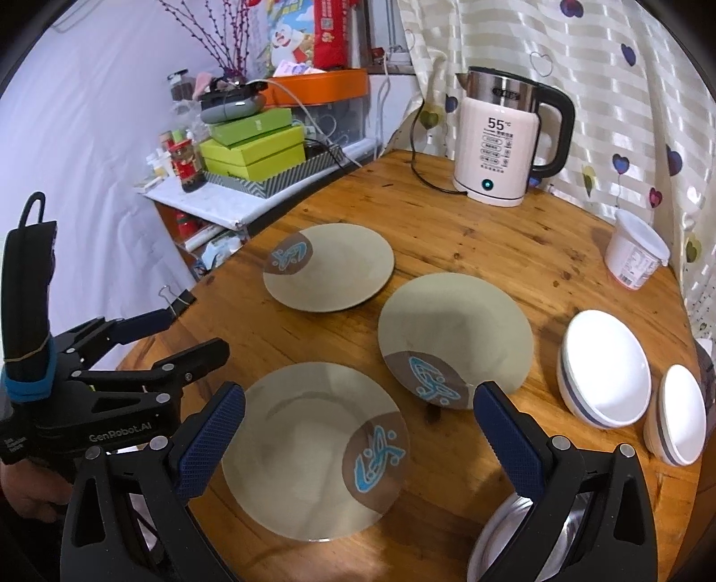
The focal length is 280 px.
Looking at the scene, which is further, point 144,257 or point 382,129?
point 144,257

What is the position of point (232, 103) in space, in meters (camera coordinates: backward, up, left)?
(-0.401, 0.402, 0.252)

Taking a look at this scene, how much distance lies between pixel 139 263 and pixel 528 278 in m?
1.233

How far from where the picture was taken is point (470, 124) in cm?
34.6

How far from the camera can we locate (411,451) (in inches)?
7.52

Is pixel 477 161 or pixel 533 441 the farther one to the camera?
pixel 477 161

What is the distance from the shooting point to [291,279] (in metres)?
0.307

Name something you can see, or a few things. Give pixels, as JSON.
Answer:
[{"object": "curtain", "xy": [581, 67]}, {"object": "white tub", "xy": [635, 255]}, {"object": "metal bowl", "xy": [501, 531]}, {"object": "smaller white bowl", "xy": [680, 414]}, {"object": "large white bowl", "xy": [604, 367]}]

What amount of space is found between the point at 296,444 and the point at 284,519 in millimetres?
65

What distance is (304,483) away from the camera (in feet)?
0.573

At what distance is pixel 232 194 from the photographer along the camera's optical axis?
1.673ft

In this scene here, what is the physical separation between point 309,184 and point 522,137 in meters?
0.422

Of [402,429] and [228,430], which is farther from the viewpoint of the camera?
[402,429]

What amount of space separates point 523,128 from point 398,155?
331 mm

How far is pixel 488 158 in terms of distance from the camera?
1.188 ft

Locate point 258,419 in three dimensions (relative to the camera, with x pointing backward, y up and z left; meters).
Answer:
(-0.207, -0.098, 0.083)

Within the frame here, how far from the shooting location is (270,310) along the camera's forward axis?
294mm

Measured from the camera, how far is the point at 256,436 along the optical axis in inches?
7.83
